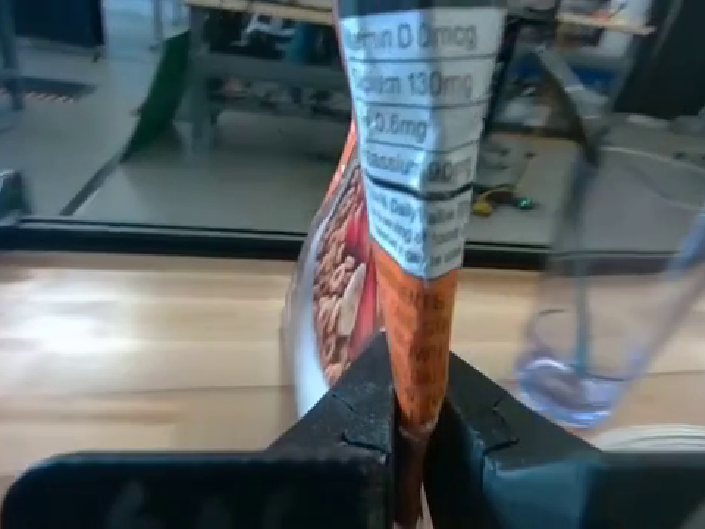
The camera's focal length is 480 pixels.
[INFO] depth to the spot at pixel (228, 324): 12.3 inches.
[INFO] the orange cereal box at (403, 221) depth value: 2.5 inches.
[INFO] depth at the spot at pixel (563, 343): 10.1 inches.
[INFO] measured depth of the spot at pixel (307, 222): 91.5 inches.
[INFO] the spot at pixel (127, 193) z-depth: 91.7 inches.
